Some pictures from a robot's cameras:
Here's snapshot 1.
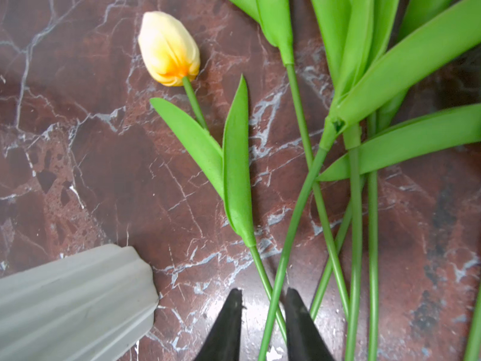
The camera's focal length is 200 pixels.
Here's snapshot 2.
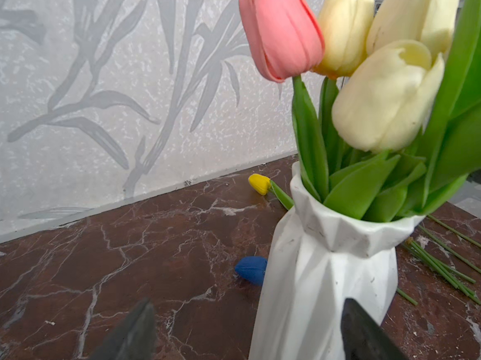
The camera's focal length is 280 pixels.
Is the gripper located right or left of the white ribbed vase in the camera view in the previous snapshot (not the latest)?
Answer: right
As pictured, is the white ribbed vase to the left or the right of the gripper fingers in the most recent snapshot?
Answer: right
